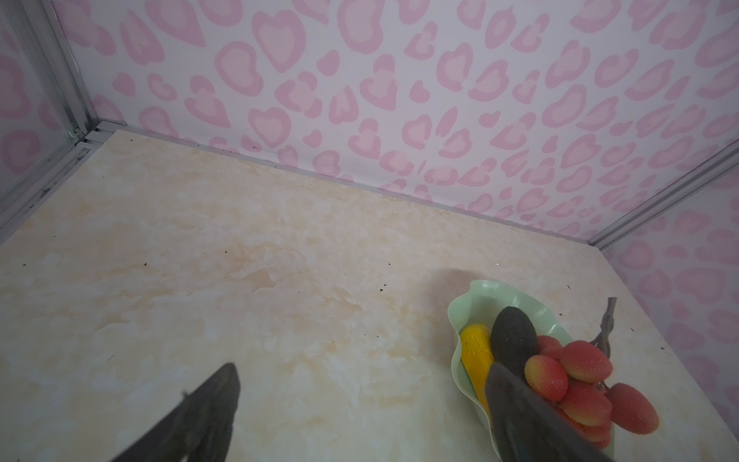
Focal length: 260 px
Compute the depth of the spot at (614, 359) in camera coordinates. Give it in cm. Leave out the unit.

47

Looking at this photo, is the spot at (513, 54) or the spot at (588, 240) farther from where the picture was taken?

spot at (588, 240)

Is the spot at (535, 425) more than 4 centimetres from where the picture was taken?

yes

Does the spot at (388, 299) fall at a range of less than 24 centimetres from the camera?

no

Check: the spot at (276, 403) nearer than 50 centimetres to camera?

yes

depth from camera for the spot at (608, 427)
Give it in cm. Leave out the unit.

25

